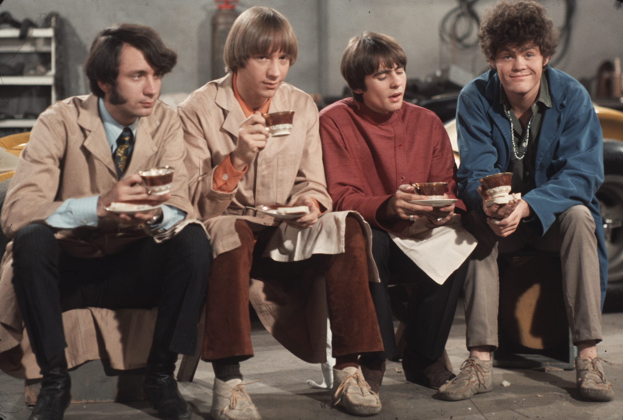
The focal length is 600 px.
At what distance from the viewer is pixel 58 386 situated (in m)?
2.02

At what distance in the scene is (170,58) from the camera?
2262 mm

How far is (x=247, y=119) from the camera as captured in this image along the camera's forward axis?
2260 millimetres

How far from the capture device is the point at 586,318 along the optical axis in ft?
7.98

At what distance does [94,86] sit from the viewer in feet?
7.49

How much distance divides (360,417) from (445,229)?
84cm

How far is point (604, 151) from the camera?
370 cm

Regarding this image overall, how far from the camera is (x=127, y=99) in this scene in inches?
87.6

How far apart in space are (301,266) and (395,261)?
41cm

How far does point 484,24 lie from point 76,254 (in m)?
2.04

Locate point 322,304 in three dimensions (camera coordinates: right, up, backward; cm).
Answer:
(4, -38, -238)

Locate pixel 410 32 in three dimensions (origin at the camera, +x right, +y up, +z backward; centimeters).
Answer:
(146, 261, -885)

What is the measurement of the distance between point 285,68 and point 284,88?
0.63ft

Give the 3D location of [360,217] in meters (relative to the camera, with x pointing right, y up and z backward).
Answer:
(0.18, -0.03, -2.28)

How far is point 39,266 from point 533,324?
2153 millimetres

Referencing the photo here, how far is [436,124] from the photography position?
2791mm

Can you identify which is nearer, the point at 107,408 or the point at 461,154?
the point at 107,408

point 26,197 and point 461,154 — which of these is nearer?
point 26,197

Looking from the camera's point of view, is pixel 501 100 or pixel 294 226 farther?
pixel 501 100

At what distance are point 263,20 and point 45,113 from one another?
0.91 m

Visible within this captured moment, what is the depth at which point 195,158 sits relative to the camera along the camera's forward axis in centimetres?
244
